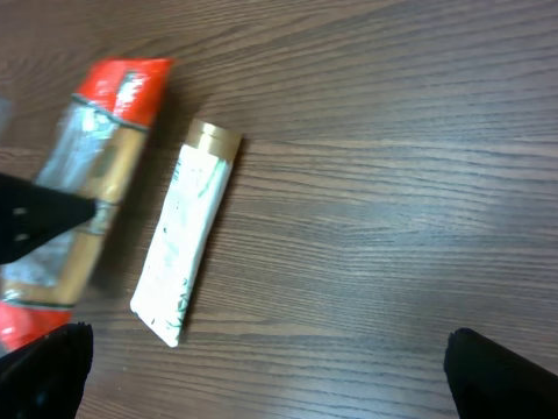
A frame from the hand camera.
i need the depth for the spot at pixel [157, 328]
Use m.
Around 0.378 metres.
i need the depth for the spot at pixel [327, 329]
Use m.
Around 0.325 metres.
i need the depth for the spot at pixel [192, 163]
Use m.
Around 0.336 metres.
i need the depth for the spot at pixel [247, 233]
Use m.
Around 0.359 metres.
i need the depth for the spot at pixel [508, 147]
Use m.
Around 0.284 metres.
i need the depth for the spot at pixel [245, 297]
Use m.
Around 0.355 metres.
